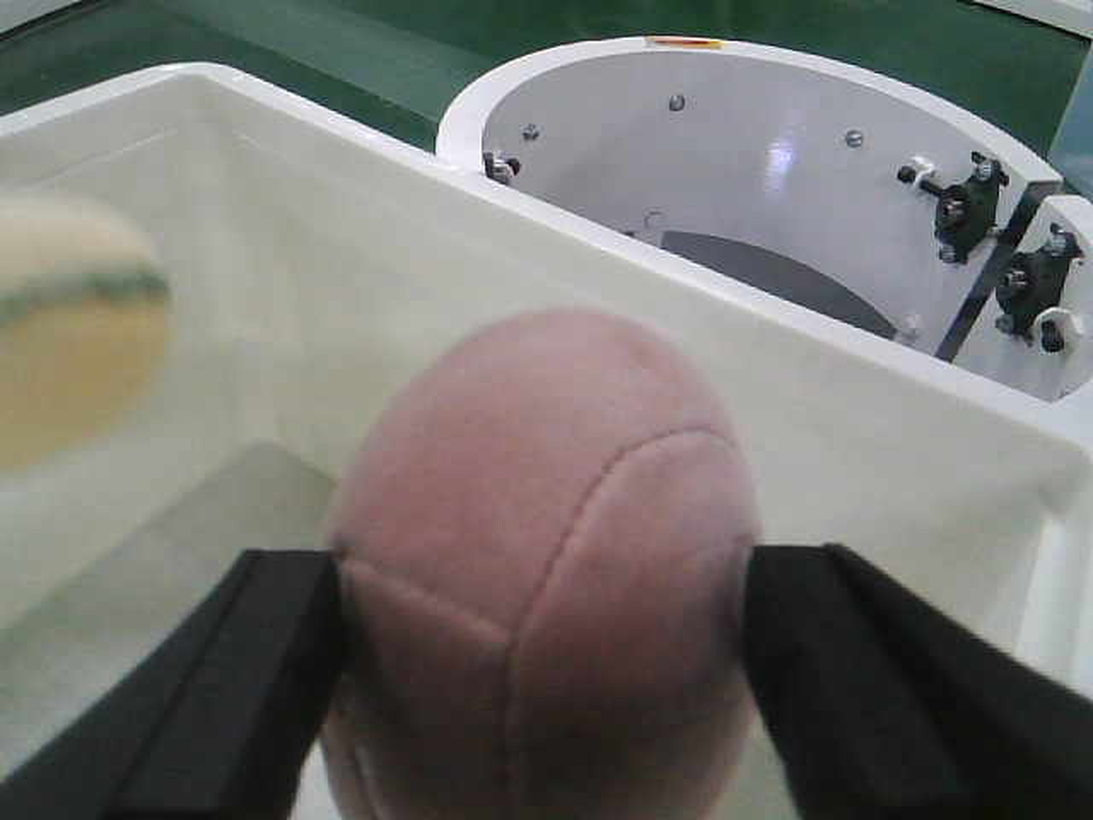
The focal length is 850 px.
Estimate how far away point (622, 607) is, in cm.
9.9
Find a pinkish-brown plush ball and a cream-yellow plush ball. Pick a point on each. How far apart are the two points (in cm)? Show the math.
Pinkish-brown plush ball: at (547, 515), depth ≈ 9.9 cm
Cream-yellow plush ball: at (69, 327), depth ≈ 26.3 cm
Gap across the image ≈ 15.1 cm
Depth gap = 26.3 − 9.9 = 16.4 cm
Straight-line distance = √(gap across the image² + depth gap²) = √(15.1² + 16.4²) = 22.3 cm
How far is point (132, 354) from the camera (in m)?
0.265
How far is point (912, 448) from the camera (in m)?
0.266
